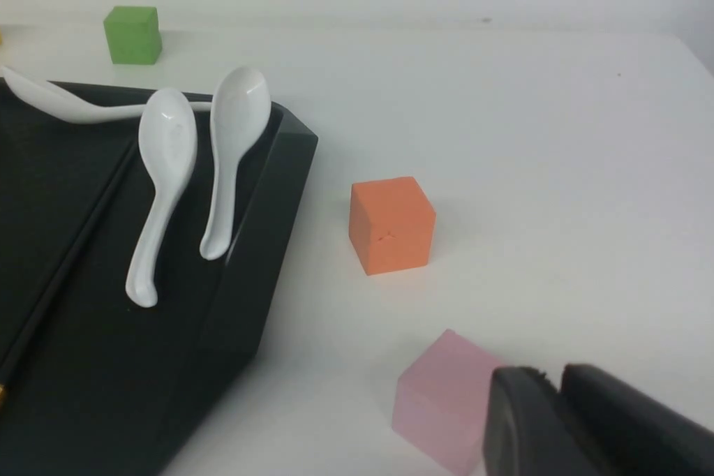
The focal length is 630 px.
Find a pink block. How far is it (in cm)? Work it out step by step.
Position in the image: (440, 410)
Edge pixels: (419, 449), (485, 352)
Apparent size = √((485 - 419)² + (449 - 352)²) = 117 px
Real size ≈ 4.6 cm
Distance = focal length · real size / apparent size = 630 · 4.6 / 117 = 24.8 cm
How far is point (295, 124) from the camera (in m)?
0.379
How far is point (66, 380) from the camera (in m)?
0.284
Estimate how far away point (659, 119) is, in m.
0.443
